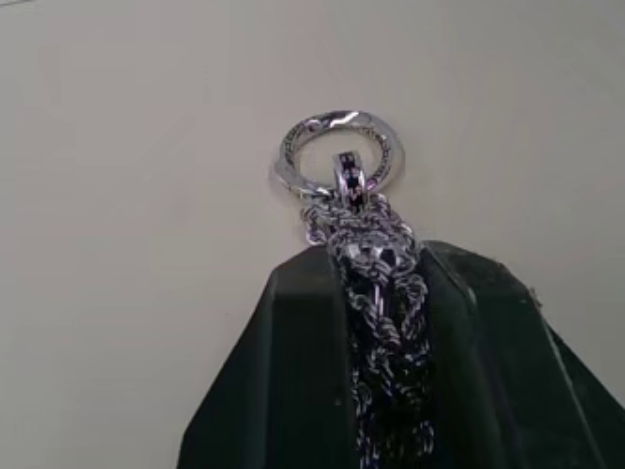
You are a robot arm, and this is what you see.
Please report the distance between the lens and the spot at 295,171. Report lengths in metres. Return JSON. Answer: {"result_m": 0.119}
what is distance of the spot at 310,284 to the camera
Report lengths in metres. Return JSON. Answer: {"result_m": 0.077}
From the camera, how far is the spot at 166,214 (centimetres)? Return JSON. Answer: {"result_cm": 12.1}
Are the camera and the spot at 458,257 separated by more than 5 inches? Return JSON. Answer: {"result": false}
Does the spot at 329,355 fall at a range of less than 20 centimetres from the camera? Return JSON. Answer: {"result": true}
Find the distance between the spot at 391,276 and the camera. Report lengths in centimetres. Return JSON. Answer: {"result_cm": 9.3}
